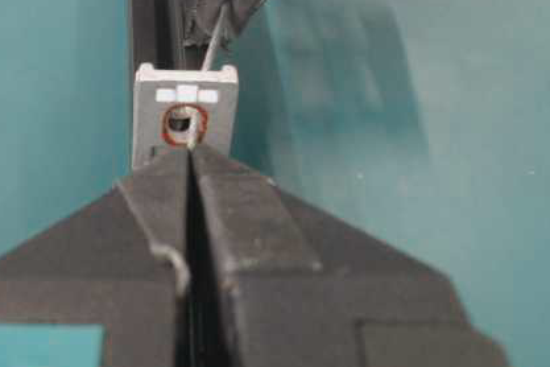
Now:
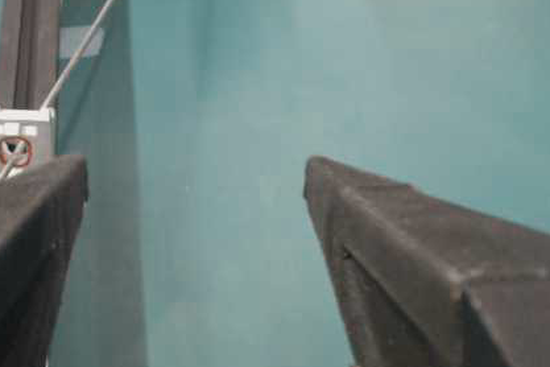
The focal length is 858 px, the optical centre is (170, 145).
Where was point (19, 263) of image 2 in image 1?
on the gripper
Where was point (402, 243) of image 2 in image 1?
on the gripper
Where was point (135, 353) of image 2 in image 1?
out of view
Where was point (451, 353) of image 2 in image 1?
on the gripper
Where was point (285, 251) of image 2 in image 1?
[493, 248]
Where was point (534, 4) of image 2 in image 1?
out of view
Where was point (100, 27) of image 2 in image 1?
out of view
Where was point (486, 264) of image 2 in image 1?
on the gripper
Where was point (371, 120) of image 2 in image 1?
out of view
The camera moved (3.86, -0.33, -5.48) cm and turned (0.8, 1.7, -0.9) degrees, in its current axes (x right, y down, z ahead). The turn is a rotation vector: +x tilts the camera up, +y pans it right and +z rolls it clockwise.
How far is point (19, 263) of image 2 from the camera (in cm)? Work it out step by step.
Same point in image 1: it moves with the camera, so can't triangulate
Depth ≈ 10.2 cm
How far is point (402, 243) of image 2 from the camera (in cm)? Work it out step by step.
Same point in image 1: it moves with the camera, so can't triangulate
Depth ≈ 10.0 cm
